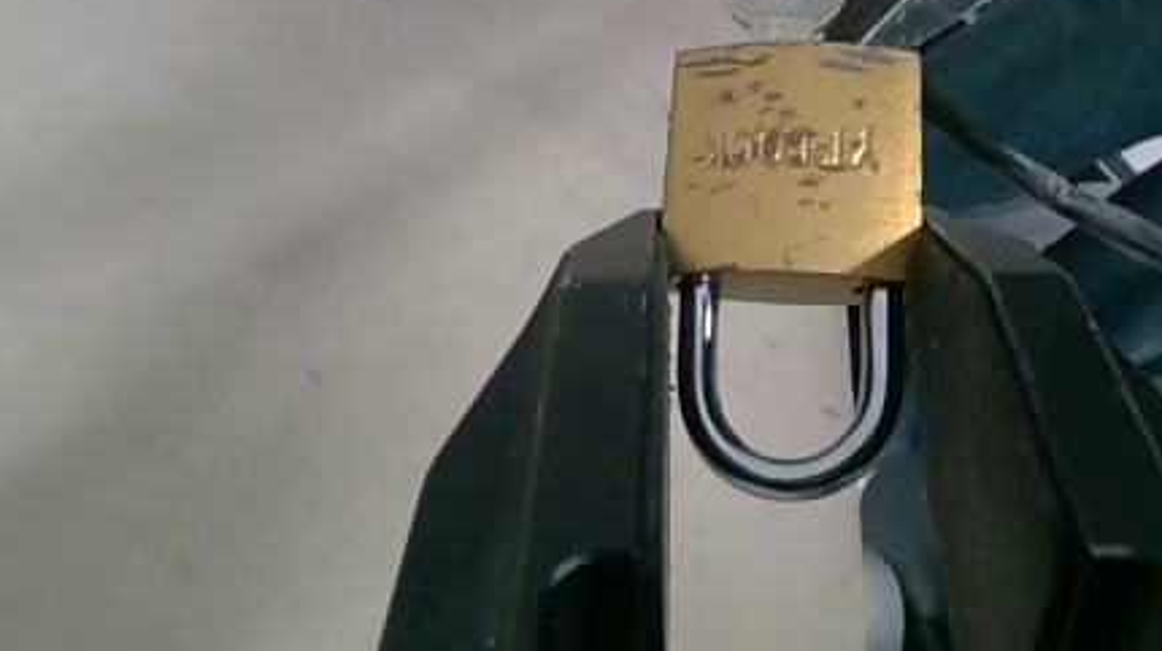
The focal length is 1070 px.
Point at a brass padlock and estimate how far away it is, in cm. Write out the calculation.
Position in the image: (793, 155)
Opposite edges: (663, 214), (913, 233)
Apparent size = √((913 − 663)² + (233 − 214)²) = 251 px
Real size ≈ 2.2 cm
Depth = focal length × real size / apparent size = 1070 × 2.2 / 251 = 9.4 cm
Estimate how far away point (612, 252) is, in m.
0.089
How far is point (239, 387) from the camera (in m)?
0.158
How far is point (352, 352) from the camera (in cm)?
17.3
